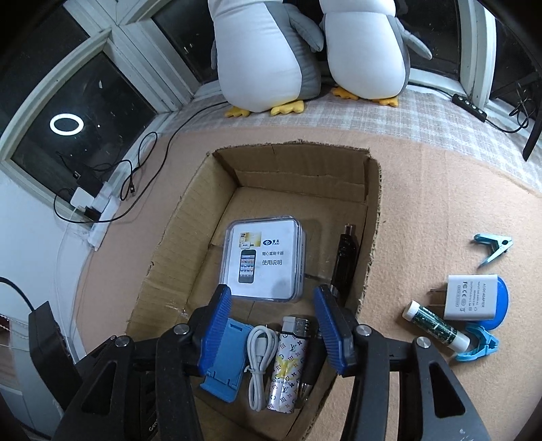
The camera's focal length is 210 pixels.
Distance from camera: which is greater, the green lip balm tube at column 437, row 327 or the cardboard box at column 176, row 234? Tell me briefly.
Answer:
The cardboard box is further away.
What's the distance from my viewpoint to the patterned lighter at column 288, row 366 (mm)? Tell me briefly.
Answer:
I'd estimate 138 mm.
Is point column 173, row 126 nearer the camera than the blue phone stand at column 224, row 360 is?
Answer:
no
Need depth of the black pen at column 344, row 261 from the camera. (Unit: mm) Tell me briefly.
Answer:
Estimated at 159 mm.
